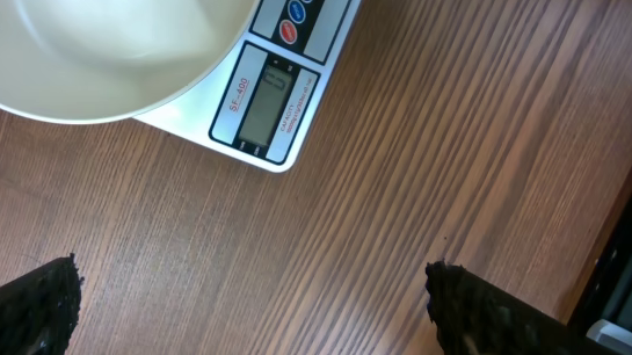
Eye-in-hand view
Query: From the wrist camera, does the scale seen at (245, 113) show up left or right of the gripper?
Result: Left.
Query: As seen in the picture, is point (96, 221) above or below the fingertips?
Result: Above.
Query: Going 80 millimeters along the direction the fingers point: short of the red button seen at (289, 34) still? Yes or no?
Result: Yes.
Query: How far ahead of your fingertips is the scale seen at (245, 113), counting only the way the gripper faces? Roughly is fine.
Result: 164 millimeters.
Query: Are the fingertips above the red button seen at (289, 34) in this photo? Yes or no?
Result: No.
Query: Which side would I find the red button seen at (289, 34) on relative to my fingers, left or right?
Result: Right.
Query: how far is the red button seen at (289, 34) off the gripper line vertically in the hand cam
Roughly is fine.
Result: Up by 30 millimeters.
